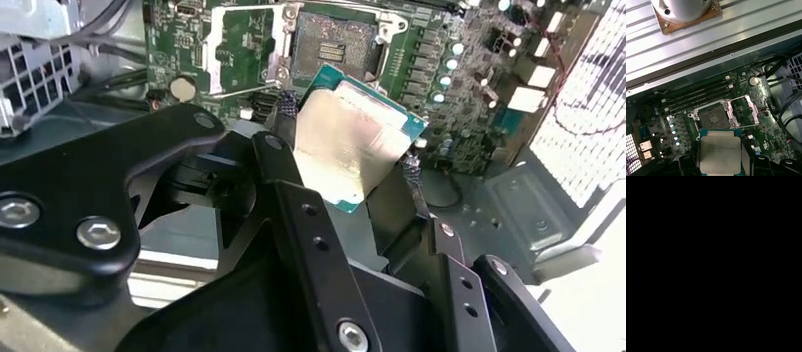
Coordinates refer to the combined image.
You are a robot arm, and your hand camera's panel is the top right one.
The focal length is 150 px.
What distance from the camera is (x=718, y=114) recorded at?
0.322m

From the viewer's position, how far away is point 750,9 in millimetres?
365

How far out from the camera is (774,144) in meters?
0.319

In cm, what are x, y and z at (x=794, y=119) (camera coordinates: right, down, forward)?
(18.0, 6.9, 32.5)

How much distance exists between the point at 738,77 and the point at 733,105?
6.4 cm

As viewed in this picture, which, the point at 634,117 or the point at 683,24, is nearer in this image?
the point at 634,117

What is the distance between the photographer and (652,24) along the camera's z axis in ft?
1.187

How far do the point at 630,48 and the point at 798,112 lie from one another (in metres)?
0.434

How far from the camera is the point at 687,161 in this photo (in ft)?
0.342

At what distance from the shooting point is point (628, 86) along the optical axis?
180 millimetres

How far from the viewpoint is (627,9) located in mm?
363

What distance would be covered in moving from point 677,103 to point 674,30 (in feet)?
0.587

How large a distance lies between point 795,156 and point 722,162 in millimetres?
252

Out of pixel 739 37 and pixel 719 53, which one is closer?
pixel 719 53

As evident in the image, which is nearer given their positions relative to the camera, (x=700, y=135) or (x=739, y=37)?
(x=700, y=135)

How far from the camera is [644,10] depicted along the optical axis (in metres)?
0.364

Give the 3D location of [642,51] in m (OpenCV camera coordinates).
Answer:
(-0.177, -0.090, 0.358)
